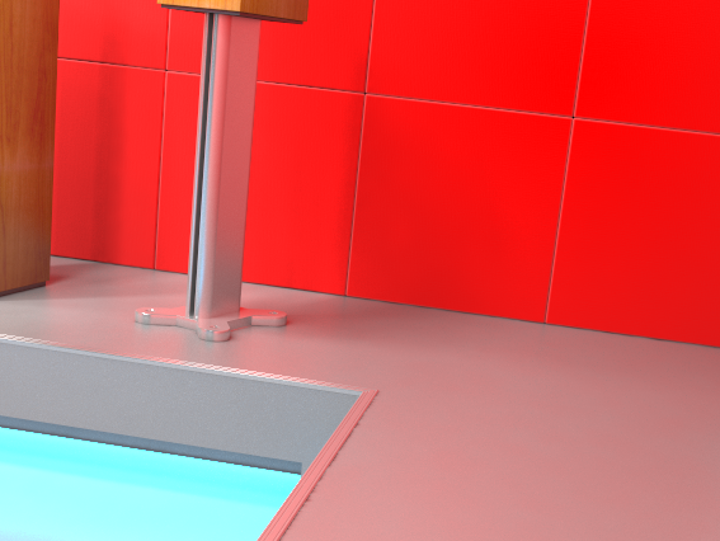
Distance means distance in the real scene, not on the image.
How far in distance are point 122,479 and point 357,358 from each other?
509mm

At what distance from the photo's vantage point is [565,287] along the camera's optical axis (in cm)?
271

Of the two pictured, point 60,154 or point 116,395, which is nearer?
point 116,395

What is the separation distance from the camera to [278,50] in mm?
2752

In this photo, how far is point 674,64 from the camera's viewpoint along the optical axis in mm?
2578

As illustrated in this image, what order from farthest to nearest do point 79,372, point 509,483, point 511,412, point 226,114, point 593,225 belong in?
point 593,225 → point 226,114 → point 79,372 → point 511,412 → point 509,483

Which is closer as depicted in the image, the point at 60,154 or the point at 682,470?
the point at 682,470

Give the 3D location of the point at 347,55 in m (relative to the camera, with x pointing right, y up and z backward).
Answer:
(-0.03, 0.51, -2.72)

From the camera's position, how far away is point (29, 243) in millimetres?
2530

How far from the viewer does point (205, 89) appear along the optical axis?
228cm

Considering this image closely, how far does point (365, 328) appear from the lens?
251cm

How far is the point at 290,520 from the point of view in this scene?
4.70ft

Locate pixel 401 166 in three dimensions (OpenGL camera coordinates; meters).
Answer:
(0.10, 0.25, -2.74)

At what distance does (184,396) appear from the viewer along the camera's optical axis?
2089mm

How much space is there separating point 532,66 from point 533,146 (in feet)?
0.61

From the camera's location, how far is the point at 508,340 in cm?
252

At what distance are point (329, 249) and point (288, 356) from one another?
634 millimetres

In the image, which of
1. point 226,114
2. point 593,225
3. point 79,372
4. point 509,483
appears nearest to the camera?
point 509,483

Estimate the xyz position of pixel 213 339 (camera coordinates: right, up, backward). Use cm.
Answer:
(-29, -14, -227)

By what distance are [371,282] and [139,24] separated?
2.78ft

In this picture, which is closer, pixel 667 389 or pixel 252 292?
pixel 667 389

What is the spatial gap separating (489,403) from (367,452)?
0.39 meters

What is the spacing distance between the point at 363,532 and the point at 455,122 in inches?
57.7
